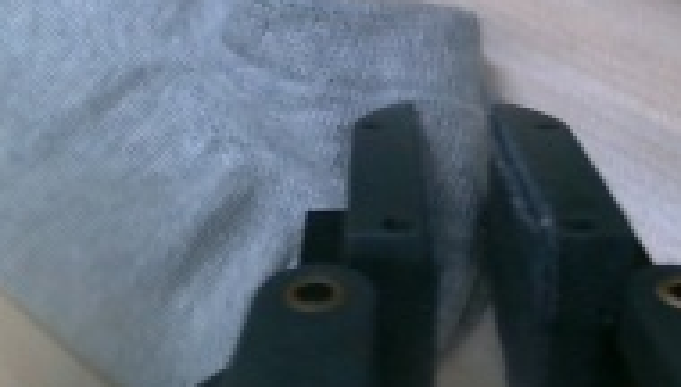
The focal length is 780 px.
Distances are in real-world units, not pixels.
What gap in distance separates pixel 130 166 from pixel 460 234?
0.051 meters

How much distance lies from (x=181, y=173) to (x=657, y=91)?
0.242ft

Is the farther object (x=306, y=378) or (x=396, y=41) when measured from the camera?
(x=396, y=41)

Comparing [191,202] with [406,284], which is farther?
[191,202]

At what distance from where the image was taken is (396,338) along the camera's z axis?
0.075 metres

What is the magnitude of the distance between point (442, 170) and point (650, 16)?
5.3cm

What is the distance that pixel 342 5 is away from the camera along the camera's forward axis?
0.115 meters

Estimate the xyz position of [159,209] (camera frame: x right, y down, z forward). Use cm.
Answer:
(-2.5, 0.2, 11.0)

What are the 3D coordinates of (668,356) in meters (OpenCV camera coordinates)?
(0.026, 0.013, 0.061)

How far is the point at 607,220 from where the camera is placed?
2.87 inches

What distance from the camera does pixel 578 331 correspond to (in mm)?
74

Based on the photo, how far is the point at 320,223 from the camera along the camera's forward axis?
0.084 metres

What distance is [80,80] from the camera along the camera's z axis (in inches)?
5.04

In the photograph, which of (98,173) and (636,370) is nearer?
(636,370)

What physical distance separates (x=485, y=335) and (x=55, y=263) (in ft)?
0.201

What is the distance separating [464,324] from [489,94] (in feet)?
0.132

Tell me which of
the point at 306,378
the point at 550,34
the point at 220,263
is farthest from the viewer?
the point at 550,34

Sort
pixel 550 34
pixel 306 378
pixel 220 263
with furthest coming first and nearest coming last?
pixel 550 34 → pixel 220 263 → pixel 306 378

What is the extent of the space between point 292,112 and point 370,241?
4.5 centimetres

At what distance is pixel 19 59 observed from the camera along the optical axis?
138mm

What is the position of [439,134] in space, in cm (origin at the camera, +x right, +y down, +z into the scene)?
(1.3, -0.8, 9.9)

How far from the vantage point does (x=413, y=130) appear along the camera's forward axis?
0.308ft

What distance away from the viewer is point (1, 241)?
121 millimetres
